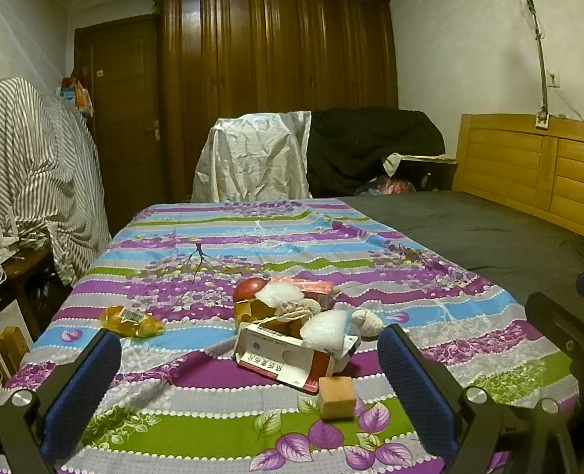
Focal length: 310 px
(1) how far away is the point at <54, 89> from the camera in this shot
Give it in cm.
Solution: 178.8
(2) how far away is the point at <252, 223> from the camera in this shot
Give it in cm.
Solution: 110.2
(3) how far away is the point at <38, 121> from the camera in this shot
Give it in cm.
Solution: 110.7
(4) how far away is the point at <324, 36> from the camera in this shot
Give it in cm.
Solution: 213.1
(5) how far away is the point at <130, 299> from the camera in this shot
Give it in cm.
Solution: 54.3
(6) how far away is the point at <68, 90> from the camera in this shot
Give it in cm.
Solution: 188.8
